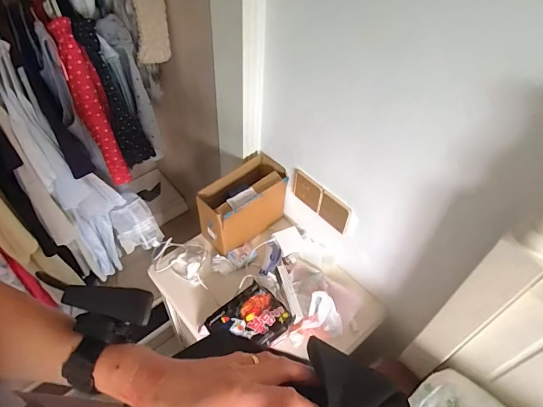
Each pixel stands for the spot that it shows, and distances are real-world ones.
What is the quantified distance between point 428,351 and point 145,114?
785 mm

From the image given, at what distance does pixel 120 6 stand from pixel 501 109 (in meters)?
0.78

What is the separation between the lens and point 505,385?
699mm

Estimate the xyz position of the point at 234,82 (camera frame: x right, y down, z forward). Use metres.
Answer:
(-0.116, -0.369, 1.178)

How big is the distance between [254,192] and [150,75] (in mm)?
427

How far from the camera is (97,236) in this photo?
3.275 ft

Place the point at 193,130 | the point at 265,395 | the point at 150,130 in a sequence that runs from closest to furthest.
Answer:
the point at 265,395, the point at 150,130, the point at 193,130

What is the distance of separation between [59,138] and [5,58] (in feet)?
0.56

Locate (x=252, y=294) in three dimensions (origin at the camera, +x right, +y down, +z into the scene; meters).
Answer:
(-0.045, 0.204, 0.869)

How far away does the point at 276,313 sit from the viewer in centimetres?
84.2

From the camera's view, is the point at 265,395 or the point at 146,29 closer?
the point at 265,395

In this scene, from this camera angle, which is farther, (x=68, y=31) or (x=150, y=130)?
(x=150, y=130)

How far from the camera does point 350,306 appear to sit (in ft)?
3.06

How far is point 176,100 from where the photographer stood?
1.22m

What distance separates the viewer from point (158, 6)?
878mm

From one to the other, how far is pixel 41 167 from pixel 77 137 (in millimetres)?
116

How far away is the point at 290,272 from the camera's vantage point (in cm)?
98.2

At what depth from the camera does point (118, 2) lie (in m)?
0.84

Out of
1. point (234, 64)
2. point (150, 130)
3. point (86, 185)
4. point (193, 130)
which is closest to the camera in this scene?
point (86, 185)

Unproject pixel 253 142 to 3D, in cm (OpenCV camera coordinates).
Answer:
(-4.7, -15.7, 99.6)

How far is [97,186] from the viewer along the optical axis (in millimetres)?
861

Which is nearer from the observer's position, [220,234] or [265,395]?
[265,395]

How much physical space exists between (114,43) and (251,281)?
2.007 feet
